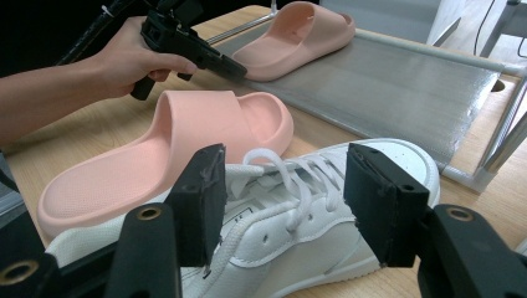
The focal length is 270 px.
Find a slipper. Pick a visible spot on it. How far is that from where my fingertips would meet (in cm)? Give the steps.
Where the fingertips would meet: pixel (284, 164), depth ≈ 11.2 cm
Slipper: pixel (201, 118), depth ≈ 24.5 cm
Ahead = object depth - fingertip depth = 24.5 - 11.2 = 13.3 cm
Right of the fingertips ≈ -6.4 cm
Down from the fingertips ≈ -3.3 cm
Straight-line distance = √(ahead² + right² + down²) = √(13.3² + (-6.4)² + (-3.3)²) = 15.1 cm
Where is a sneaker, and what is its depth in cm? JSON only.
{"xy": [293, 247], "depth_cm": 13.8}
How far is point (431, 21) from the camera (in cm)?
144.6
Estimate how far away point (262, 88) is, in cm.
38.8
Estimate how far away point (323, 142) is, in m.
0.312
